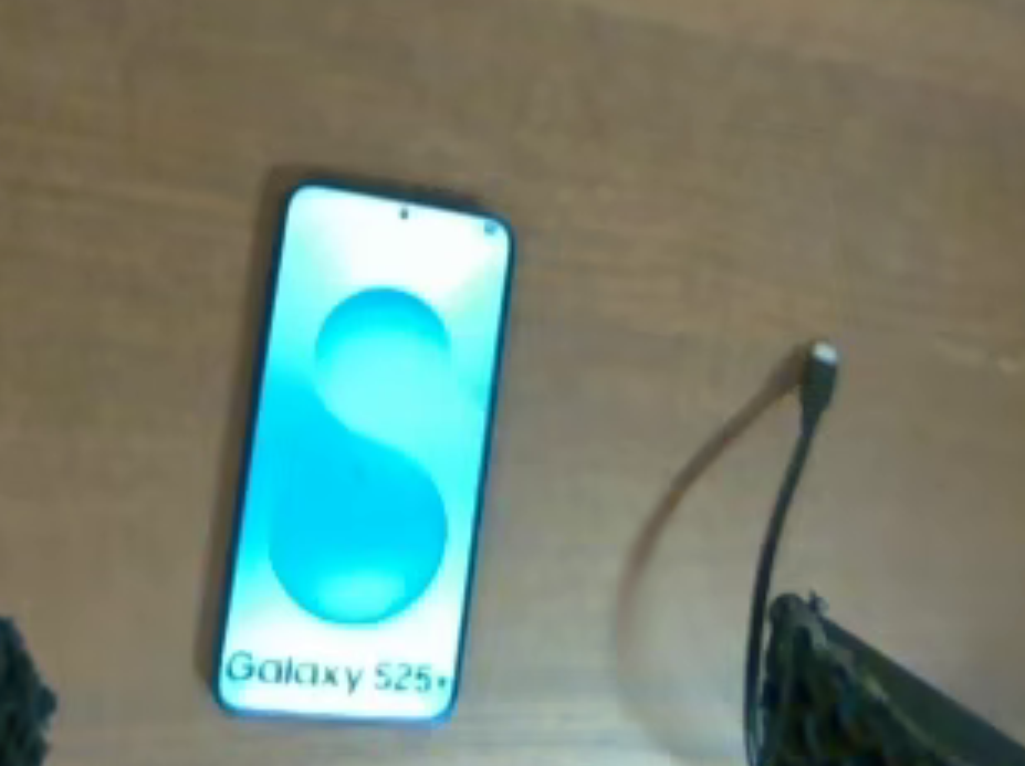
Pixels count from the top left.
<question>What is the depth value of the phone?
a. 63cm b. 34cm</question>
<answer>b</answer>
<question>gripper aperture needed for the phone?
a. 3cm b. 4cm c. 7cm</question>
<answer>c</answer>
